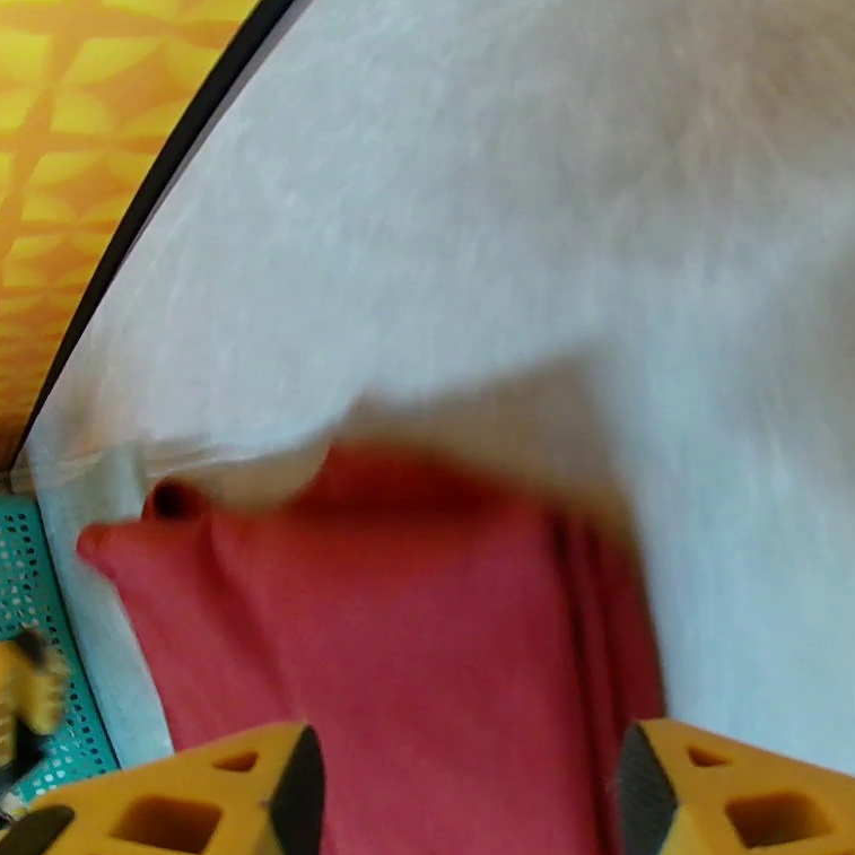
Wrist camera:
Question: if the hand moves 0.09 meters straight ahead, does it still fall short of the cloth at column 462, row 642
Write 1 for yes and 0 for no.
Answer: 0

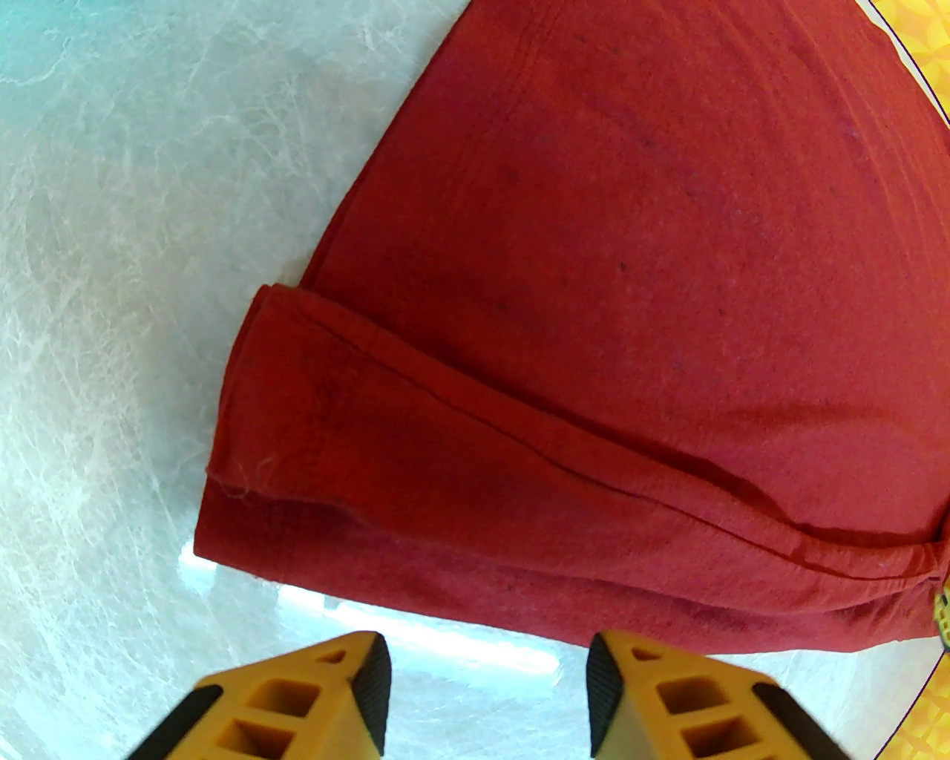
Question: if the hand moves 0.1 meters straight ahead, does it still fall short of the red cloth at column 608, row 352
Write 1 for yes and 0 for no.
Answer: 0

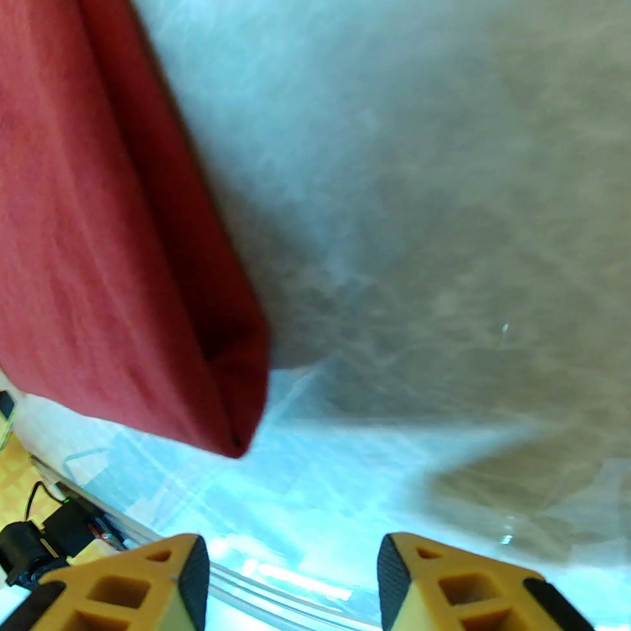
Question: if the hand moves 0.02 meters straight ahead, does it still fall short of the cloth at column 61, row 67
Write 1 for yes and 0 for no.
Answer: 1

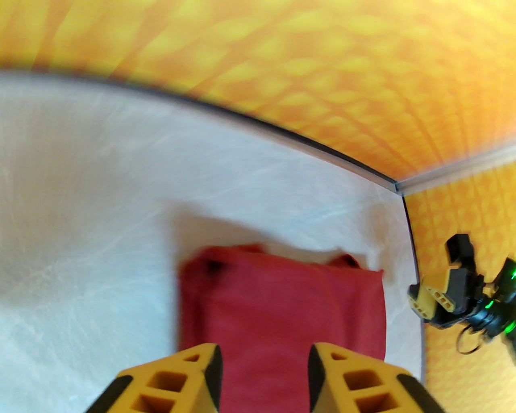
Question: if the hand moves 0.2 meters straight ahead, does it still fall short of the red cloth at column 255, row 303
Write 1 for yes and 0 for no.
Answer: 0

